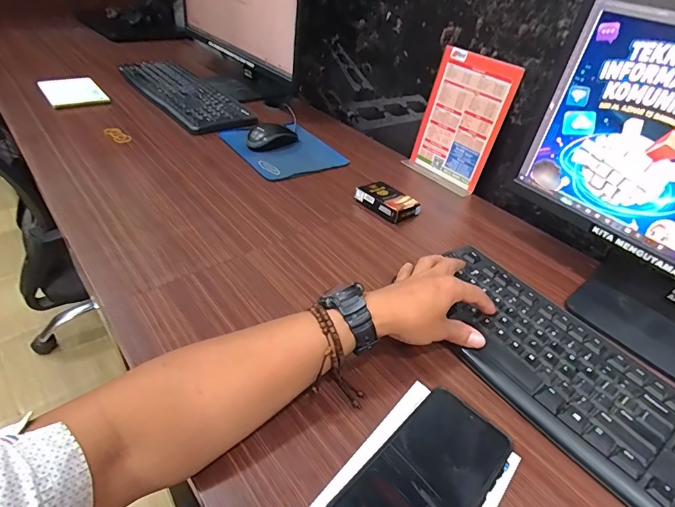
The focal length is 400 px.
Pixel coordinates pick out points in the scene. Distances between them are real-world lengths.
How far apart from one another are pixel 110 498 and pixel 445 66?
74.9 centimetres

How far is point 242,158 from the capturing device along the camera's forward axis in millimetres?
736

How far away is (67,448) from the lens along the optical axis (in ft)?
0.812

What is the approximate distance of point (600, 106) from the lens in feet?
1.537

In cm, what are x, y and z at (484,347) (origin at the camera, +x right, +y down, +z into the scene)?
(15.5, 10.0, 42.4)

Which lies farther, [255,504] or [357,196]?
[357,196]

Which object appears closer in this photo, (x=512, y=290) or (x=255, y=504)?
(x=255, y=504)

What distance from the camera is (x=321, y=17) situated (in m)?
0.939

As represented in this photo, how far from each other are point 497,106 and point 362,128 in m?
0.354

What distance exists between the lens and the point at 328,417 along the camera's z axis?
362 mm

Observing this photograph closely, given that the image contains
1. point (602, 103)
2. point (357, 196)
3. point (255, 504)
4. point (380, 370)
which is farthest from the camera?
point (357, 196)

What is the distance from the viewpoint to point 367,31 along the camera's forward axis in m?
0.835

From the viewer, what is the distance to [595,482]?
340 millimetres

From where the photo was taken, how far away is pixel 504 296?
485mm

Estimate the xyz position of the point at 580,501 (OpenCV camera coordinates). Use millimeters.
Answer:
(198, 202, 327)

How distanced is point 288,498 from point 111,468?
12.8cm

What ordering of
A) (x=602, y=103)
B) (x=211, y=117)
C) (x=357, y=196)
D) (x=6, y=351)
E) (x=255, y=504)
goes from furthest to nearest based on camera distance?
(x=6, y=351) > (x=211, y=117) > (x=357, y=196) > (x=602, y=103) > (x=255, y=504)

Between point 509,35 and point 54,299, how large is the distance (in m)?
1.100

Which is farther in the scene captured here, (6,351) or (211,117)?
(6,351)

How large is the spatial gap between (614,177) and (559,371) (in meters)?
0.244

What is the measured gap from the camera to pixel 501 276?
1.685ft

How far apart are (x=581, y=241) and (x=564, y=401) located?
35.0 cm

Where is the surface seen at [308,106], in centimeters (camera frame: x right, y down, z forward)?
(-7.4, -38.1, 104.1)
